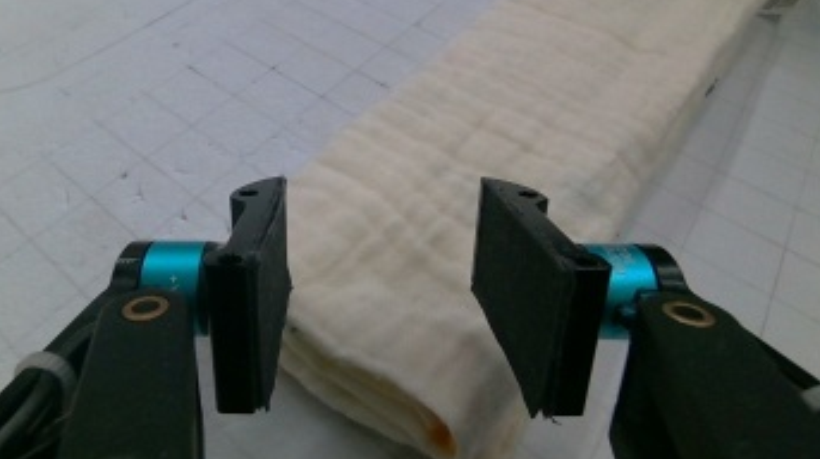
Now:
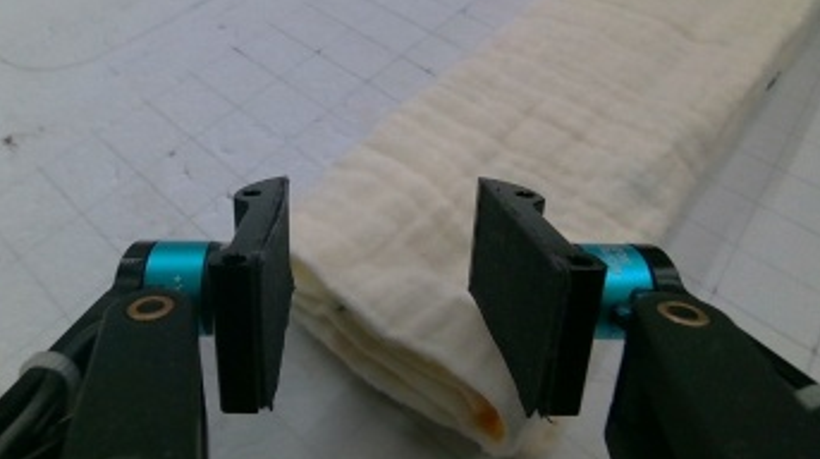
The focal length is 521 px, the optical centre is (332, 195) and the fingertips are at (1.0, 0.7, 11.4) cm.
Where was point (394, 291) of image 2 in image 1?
[346, 309]
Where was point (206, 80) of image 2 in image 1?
[160, 99]
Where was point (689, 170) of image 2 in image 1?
[633, 177]
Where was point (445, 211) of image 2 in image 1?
[398, 226]
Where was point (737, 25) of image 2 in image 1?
[675, 34]
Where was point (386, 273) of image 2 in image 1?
[337, 292]
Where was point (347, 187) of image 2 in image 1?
[300, 205]
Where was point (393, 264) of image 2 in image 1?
[345, 282]
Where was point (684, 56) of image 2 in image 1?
[626, 66]
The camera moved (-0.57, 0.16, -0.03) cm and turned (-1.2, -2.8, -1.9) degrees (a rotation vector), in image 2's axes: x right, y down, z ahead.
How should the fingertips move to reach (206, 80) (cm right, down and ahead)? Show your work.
Same point in image 1: (160, 99)
Lens distortion: small, but the point shifts too little to triangulate reliably
Depth ~ 18.1 cm
Right of the camera = (x - centre x) * depth / focal length = (206 - 332) * 18.1 / 521 = -4.4 cm
Down from the camera = (y - centre y) * depth / focal length = (80 - 195) * 18.1 / 521 = -4.0 cm
Offset = (right, down, depth) - fingertips = (-4.4, -4.0, 18.1) - (1.0, 0.7, 11.4) = (-5.4, -4.7, 6.7) cm
Between the fingers? no
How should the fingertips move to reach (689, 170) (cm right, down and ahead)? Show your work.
Same point in image 1: (633, 177)
Lens distortion: small, but the point shifts too little to triangulate reliably
Depth ~ 14.3 cm
Right of the camera = (x - centre x) * depth / focal length = (689 - 332) * 14.3 / 521 = 9.8 cm
Down from the camera = (y - centre y) * depth / focal length = (170 - 195) * 14.3 / 521 = -0.7 cm
Offset = (right, down, depth) - fingertips = (9.8, -0.7, 14.3) - (1.0, 0.7, 11.4) = (8.8, -1.4, 2.9) cm
Between the fingers? no
